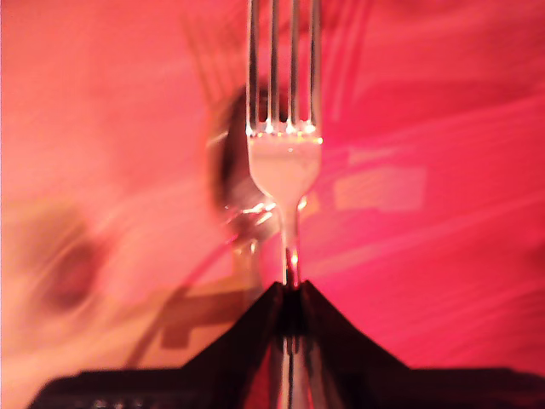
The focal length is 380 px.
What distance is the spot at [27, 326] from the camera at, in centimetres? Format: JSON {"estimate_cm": 14.5}
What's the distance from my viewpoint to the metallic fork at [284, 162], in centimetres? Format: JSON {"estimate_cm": 13.6}
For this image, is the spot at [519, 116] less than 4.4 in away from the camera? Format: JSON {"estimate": false}
